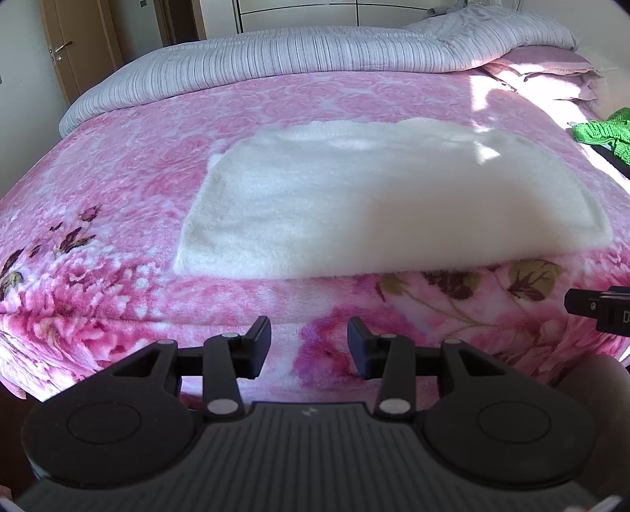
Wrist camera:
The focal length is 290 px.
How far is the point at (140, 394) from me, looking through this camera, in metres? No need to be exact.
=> 0.06m
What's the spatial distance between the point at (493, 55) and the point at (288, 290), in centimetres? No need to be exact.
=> 102cm
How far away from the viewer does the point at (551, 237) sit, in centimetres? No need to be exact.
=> 23cm
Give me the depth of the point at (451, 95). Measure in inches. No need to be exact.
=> 24in
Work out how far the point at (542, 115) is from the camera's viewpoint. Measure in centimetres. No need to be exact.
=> 55cm
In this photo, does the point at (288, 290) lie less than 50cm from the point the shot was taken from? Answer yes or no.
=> Yes
